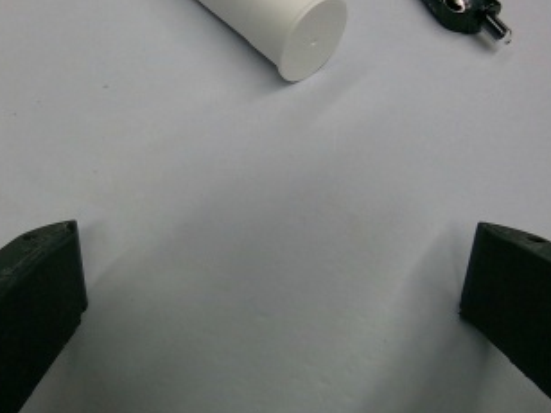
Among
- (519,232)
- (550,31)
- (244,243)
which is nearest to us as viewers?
(519,232)

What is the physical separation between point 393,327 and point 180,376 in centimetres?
5.3

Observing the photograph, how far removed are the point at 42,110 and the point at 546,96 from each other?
0.538ft

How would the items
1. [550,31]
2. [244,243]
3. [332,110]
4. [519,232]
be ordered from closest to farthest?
[519,232], [244,243], [332,110], [550,31]

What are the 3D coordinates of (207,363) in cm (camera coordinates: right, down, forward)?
(-1.6, 3.7, 9.0)

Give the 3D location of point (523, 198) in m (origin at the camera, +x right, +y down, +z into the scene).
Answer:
(0.070, -0.002, 0.117)

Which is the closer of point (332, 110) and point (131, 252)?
point (131, 252)

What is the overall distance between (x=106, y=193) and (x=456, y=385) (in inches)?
3.99

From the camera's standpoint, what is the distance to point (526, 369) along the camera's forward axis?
0.249 ft

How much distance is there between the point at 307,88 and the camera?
0.130m

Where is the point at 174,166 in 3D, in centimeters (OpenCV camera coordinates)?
(-3.0, -1.2, 11.3)

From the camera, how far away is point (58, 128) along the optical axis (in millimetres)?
116

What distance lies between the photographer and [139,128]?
11.8 centimetres

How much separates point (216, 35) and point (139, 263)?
8.7 centimetres

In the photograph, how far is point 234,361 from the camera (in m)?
0.091

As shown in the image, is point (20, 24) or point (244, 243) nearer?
point (244, 243)

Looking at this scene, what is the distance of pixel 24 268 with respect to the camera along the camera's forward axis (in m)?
0.060

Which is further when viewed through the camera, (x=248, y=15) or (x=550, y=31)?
(x=550, y=31)

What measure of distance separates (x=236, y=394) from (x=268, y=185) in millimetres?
55

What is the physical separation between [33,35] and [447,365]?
166mm

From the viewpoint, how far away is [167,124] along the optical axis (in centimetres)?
12.0

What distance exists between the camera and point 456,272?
0.105 metres

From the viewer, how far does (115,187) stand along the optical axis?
0.109 m
